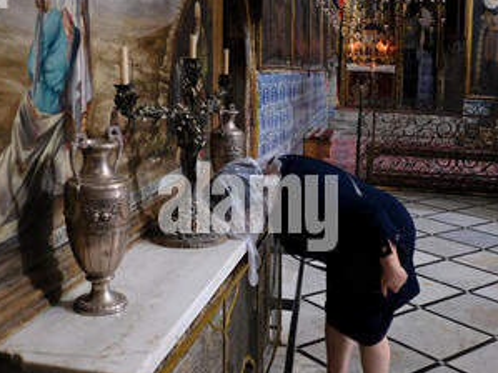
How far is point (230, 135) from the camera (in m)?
3.459
